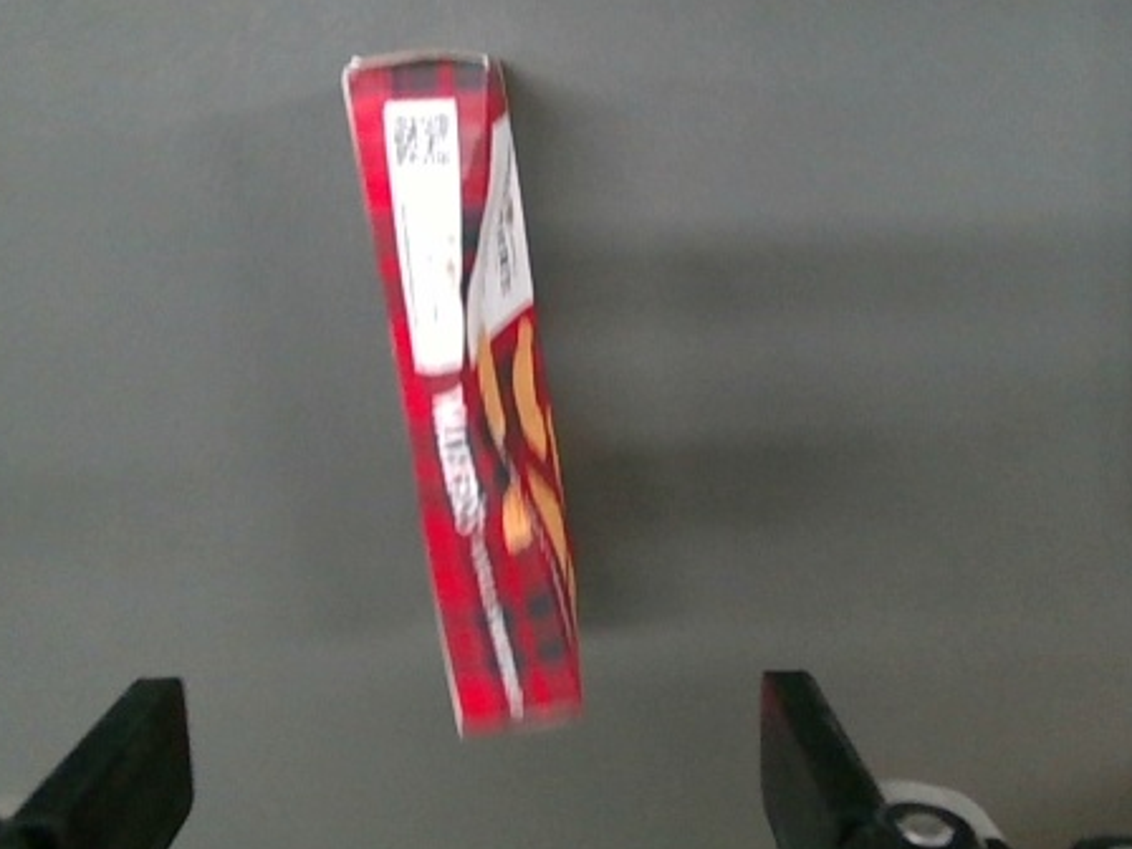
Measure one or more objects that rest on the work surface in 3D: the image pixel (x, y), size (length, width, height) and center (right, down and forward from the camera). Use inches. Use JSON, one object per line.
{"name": "red snack box", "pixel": [435, 155], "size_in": [8.1, 1.6, 4.5], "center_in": [-1.1, -0.7, 13.1]}

